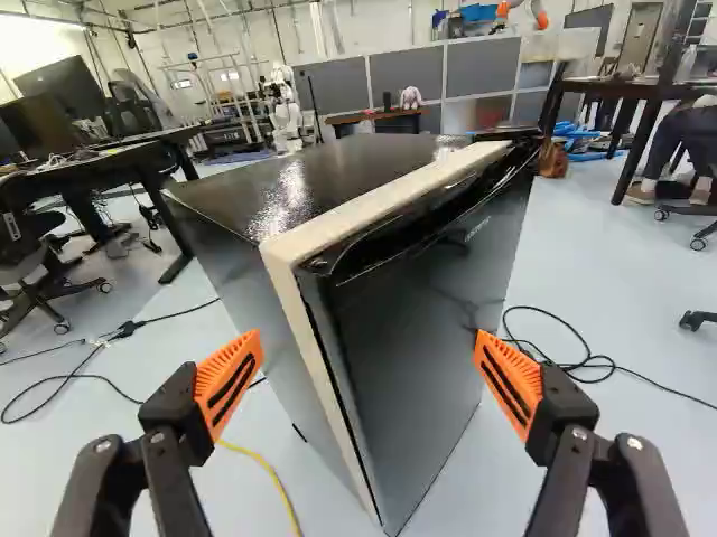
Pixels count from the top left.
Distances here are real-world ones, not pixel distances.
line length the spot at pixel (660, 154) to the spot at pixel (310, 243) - 2.967 meters
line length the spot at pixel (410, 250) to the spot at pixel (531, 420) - 0.158 meters
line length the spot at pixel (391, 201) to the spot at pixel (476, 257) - 0.171 meters
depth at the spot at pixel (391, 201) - 0.265 meters
